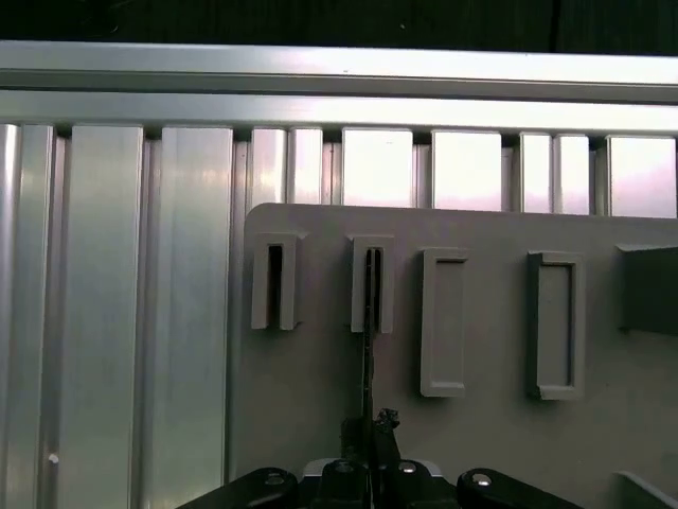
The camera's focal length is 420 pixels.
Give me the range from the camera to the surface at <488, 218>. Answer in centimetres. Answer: 17.7 centimetres
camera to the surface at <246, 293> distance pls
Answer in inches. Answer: 7.0 inches
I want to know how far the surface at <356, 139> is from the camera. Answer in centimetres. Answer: 18.4 centimetres
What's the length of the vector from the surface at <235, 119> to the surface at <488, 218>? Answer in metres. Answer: 0.118 metres
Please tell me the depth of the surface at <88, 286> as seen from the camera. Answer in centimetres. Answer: 18.0 centimetres
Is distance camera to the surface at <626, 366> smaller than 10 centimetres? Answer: no
